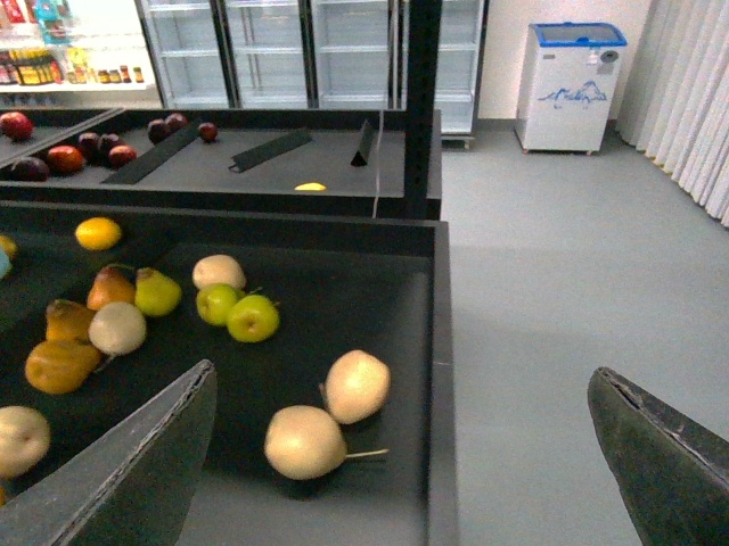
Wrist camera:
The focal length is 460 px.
The bright yellow oval lemon at (99, 232) is more remote from the camera than point (665, 524) by 85.8 cm.
Point (276, 338) appears at a camera distance of 71.4 cm.
The straight-line distance between point (665, 524) and point (382, 490) is 45.8 cm.
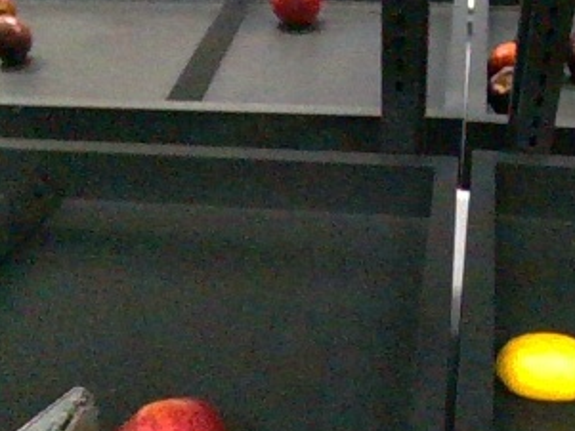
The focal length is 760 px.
Point (170, 96) is more remote from the camera than point (554, 317) by 41.5 cm.
Point (425, 336) appears at a camera distance of 62.2 cm.
The straight-line distance between point (434, 334) and point (425, 336) is 0.9 cm.
